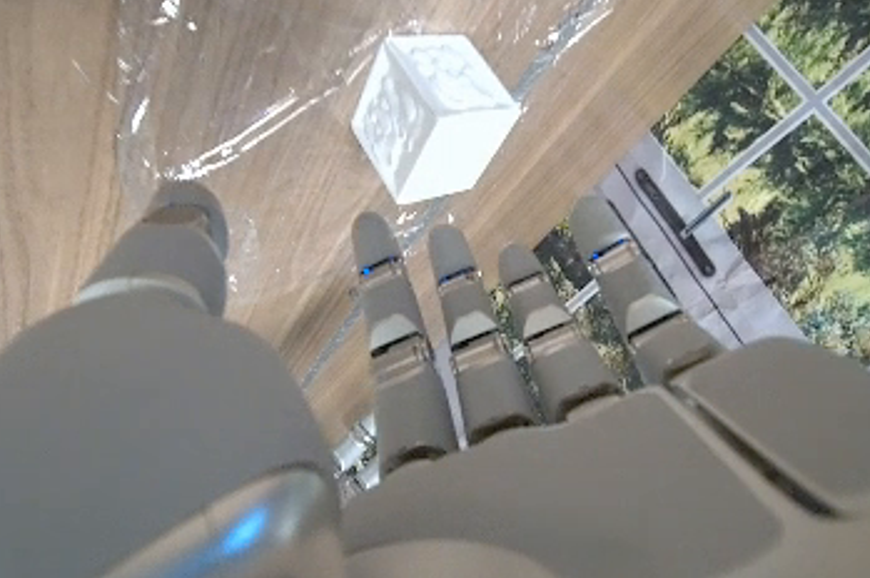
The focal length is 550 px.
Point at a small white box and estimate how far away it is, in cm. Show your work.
Location: (435, 108)
Opposite edges: (369, 157), (488, 68)
Span in the image = √((488 - 369)² + (157 - 68)²) = 149 px
Physical span ≈ 7.3 cm
Depth = focal length × physical span / span in the image = 550 × 7.3 / 149 = 26.9 cm
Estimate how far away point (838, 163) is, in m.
0.47
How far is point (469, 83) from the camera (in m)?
0.27
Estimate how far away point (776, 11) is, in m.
0.48
